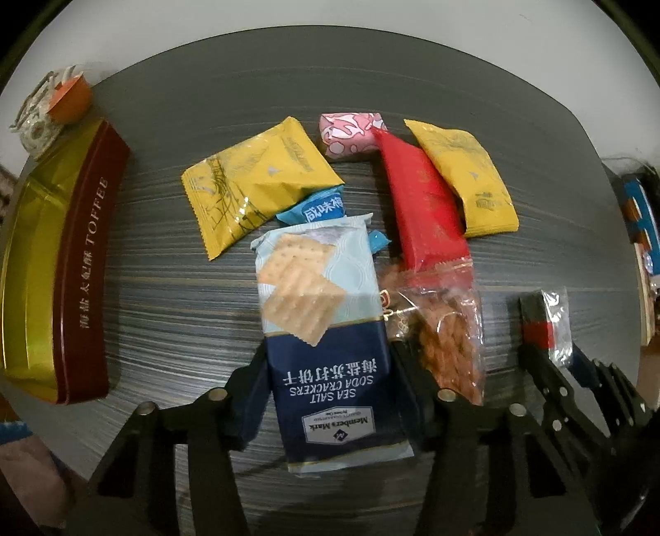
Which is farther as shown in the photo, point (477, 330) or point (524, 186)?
point (524, 186)

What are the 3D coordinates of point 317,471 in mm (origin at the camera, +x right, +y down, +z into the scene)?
(-5, 84, 87)

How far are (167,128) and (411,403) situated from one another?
27.4 cm

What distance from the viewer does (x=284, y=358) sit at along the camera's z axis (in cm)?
9.9

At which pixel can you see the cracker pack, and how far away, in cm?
[326, 330], 10.1 cm

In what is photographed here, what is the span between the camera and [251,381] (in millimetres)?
84

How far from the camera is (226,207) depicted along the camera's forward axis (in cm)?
14.0

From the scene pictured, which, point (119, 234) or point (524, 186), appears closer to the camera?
point (119, 234)

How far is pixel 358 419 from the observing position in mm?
93

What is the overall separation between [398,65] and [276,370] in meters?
0.312

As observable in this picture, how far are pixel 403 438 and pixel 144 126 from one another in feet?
1.067

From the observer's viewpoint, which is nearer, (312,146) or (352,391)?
(352,391)

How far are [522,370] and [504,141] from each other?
0.711 ft

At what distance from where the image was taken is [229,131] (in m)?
0.169

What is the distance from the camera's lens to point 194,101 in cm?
18.0

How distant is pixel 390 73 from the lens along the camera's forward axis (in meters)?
0.197

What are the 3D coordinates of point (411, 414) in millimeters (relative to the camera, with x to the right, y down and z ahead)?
(27, 46, 74)

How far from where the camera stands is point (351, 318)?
102mm

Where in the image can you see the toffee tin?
[78,264]
